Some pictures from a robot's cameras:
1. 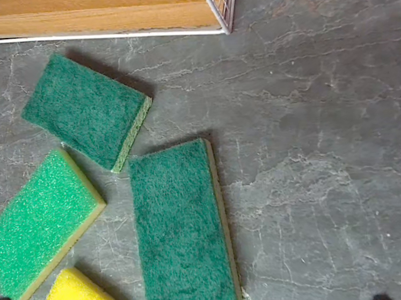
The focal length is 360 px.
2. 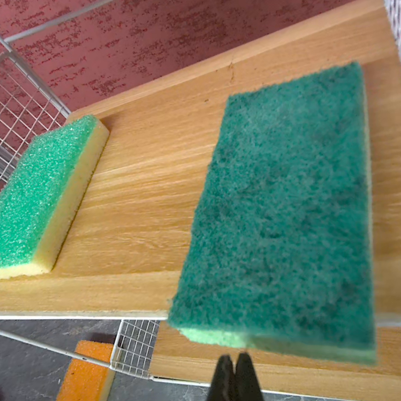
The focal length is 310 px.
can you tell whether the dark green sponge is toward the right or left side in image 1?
Left.
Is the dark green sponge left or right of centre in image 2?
Right.
